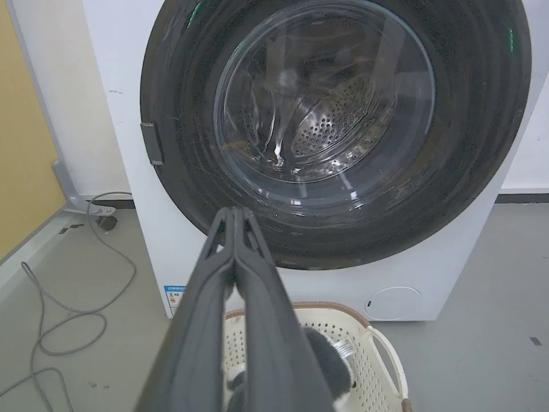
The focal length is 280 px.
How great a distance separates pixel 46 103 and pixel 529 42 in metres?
1.214

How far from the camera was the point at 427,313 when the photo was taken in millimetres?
656

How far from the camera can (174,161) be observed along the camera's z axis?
0.402 m

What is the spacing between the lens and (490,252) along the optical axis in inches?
35.80

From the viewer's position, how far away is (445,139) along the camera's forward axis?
1.325 ft

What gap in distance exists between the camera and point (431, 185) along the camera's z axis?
0.435 metres

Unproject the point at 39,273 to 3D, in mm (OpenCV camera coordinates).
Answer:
(-760, 220, 810)

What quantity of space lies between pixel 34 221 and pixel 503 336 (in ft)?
4.464

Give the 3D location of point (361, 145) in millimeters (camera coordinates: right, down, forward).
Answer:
(138, -100, 473)

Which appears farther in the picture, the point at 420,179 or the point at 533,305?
the point at 533,305

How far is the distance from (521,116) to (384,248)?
9.79 inches

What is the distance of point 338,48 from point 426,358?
0.634 m

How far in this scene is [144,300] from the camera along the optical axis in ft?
2.407

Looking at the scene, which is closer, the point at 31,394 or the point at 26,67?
the point at 31,394

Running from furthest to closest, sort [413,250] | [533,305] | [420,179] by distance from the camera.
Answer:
[533,305] → [413,250] → [420,179]

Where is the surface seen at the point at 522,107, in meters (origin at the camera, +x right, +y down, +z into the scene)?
(0.301, -0.120, 0.360)

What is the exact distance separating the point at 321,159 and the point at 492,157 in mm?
231

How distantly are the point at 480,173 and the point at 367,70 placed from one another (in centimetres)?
21.2

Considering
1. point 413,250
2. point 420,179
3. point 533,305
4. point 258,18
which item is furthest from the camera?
point 533,305

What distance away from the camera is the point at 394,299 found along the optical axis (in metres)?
0.625

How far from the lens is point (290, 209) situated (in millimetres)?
497

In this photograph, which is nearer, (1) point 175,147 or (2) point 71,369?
(1) point 175,147

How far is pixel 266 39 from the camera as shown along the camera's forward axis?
1.199ft
